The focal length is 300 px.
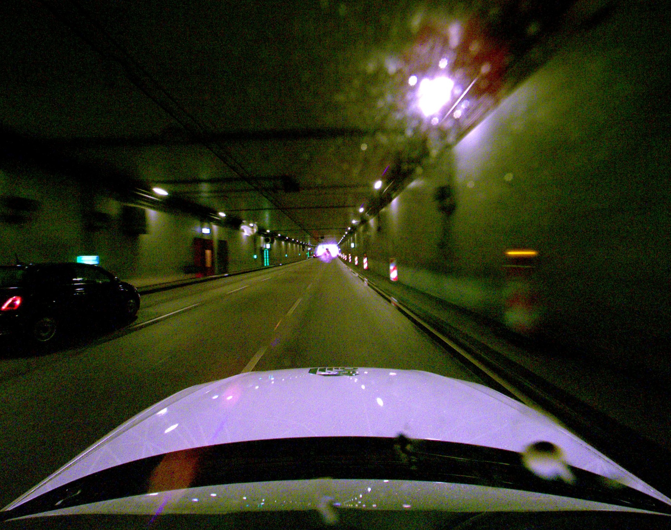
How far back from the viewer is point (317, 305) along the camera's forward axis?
30.4 ft

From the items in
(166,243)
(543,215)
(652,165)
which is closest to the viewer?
(652,165)

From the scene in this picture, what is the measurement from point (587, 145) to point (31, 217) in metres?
13.6

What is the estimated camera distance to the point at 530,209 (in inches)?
195

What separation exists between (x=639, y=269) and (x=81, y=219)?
1493 cm

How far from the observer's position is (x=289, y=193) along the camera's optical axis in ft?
57.0

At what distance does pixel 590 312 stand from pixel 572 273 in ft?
1.81

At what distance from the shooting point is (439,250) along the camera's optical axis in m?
9.17

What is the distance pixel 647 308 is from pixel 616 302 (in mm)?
331

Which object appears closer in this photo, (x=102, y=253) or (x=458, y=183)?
(x=458, y=183)

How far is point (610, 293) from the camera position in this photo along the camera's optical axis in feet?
11.8

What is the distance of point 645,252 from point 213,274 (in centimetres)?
2219

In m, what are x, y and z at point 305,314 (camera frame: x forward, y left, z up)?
(7.84, 0.81, -1.25)

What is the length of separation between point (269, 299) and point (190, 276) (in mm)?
11475

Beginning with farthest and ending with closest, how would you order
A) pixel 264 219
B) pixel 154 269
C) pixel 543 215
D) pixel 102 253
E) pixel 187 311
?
pixel 264 219 > pixel 154 269 > pixel 102 253 > pixel 187 311 > pixel 543 215

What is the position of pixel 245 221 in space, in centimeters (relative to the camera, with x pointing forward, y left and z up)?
(3068, 932, 443)

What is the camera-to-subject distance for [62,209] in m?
10.1

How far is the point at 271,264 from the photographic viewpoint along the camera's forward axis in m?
43.5

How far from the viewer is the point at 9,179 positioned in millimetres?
8409

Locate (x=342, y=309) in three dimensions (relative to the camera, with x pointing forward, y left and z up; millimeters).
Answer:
(8537, -170, -1230)

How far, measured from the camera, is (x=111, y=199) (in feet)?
40.8

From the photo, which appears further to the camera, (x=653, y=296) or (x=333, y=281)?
(x=333, y=281)

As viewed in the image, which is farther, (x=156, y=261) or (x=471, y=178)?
(x=156, y=261)
